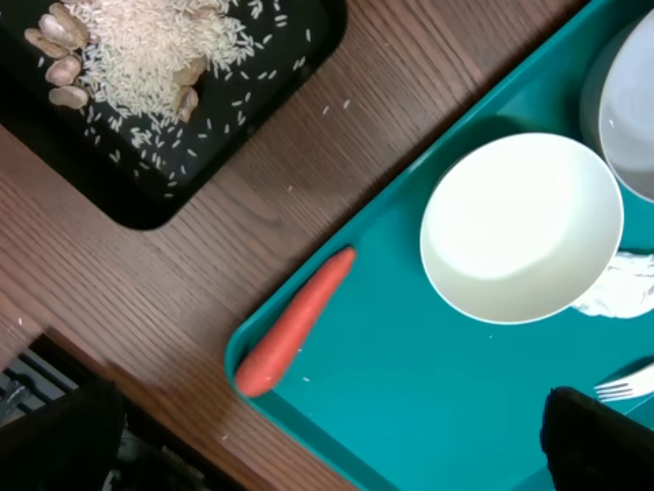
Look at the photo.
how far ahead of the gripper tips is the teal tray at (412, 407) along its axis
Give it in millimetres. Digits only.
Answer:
198
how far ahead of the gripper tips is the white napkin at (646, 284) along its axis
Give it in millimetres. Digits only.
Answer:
196
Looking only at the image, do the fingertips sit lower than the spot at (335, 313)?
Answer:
yes
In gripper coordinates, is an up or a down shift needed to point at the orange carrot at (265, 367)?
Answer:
down
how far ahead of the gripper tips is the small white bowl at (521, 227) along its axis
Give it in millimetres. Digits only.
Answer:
206
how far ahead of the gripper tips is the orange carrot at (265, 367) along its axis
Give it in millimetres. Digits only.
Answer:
175
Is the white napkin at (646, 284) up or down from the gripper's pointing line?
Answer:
down
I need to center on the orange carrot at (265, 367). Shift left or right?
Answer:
left
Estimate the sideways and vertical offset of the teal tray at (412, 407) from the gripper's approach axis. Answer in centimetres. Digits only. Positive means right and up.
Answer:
(+6.4, -20.6)
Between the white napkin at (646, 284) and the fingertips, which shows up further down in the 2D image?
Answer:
the fingertips
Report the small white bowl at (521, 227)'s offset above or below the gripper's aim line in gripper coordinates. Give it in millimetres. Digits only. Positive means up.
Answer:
-48
